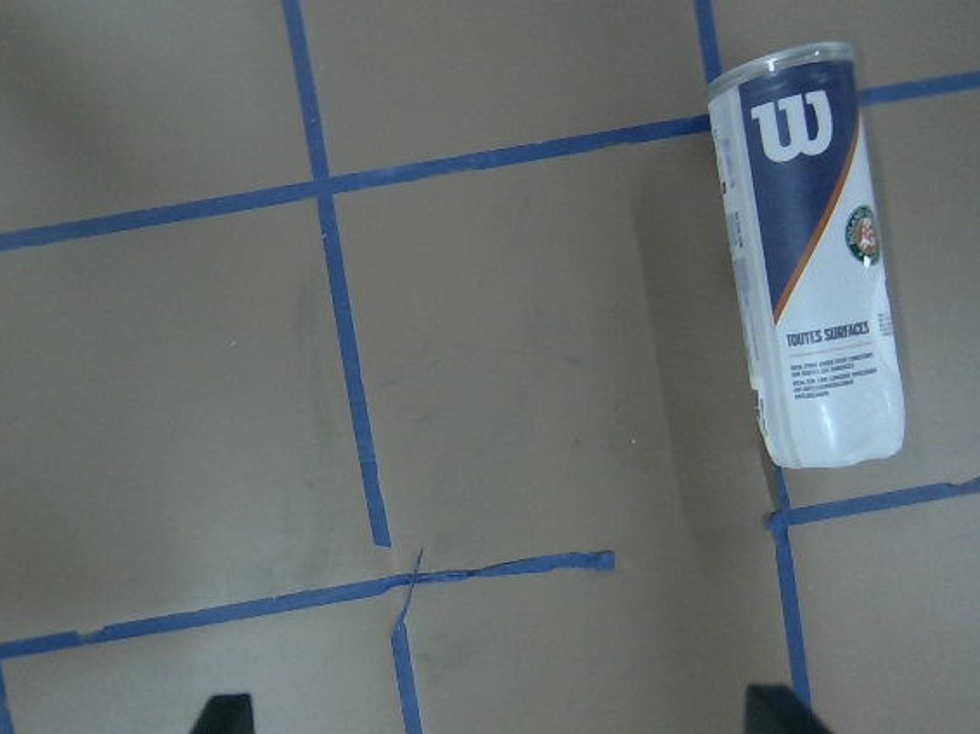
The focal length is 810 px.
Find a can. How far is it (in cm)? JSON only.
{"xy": [804, 260], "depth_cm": 41.4}
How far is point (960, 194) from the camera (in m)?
0.480
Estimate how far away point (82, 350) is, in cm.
47.6
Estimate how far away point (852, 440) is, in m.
0.422
